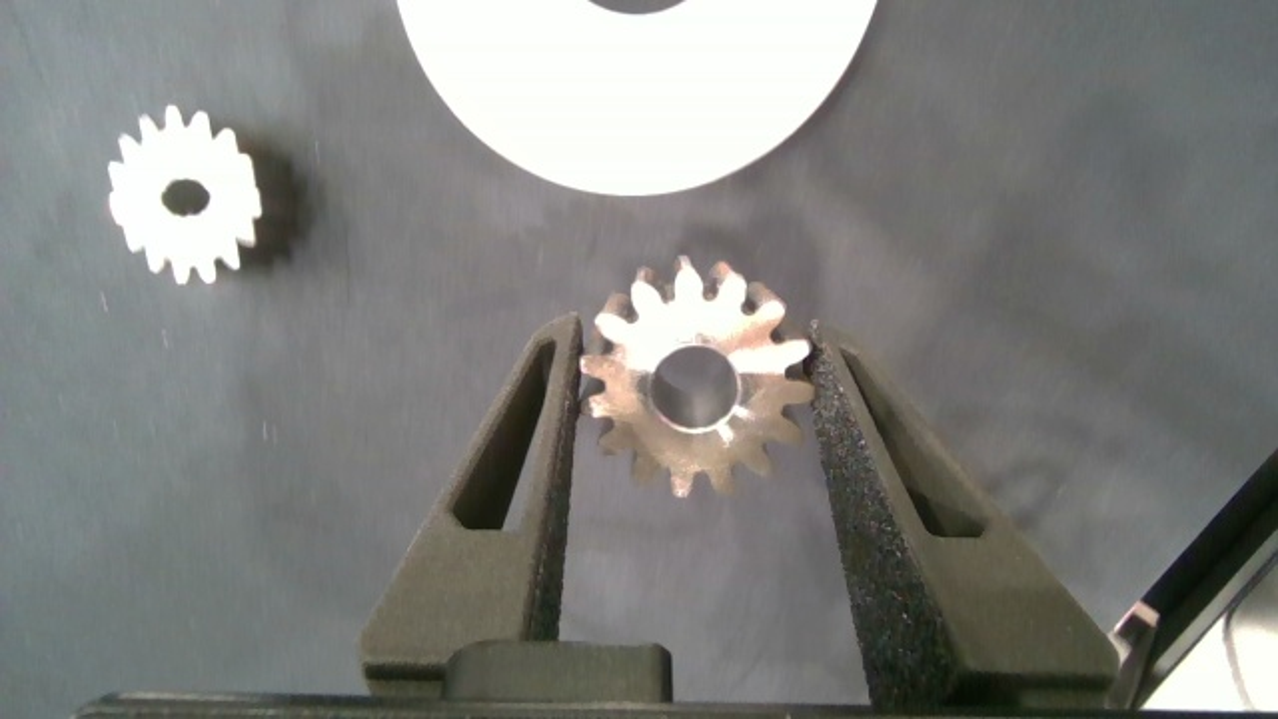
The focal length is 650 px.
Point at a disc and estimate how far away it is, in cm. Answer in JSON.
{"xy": [632, 102], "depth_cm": 18.0}
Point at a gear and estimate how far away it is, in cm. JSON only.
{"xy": [184, 186], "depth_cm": 17.5}
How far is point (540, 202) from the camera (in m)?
0.19
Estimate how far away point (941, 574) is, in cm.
7.2
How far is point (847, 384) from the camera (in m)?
0.10
